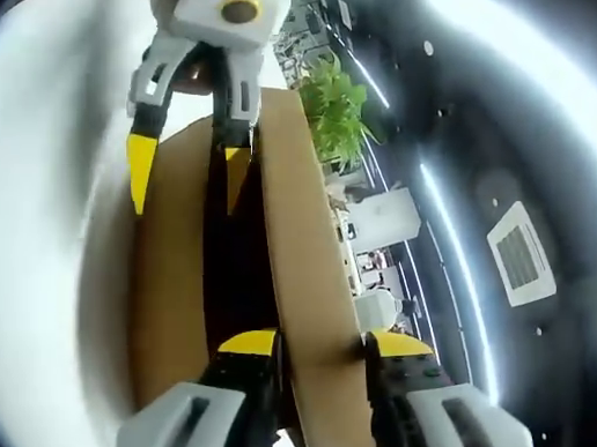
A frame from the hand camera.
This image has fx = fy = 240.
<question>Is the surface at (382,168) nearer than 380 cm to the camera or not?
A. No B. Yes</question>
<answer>A</answer>
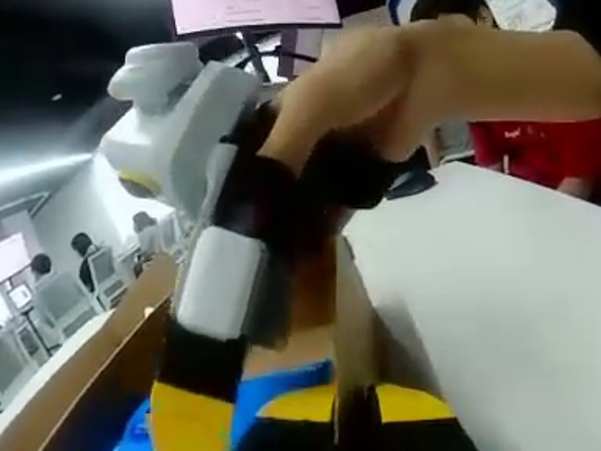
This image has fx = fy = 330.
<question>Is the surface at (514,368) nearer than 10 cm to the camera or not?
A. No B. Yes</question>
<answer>A</answer>
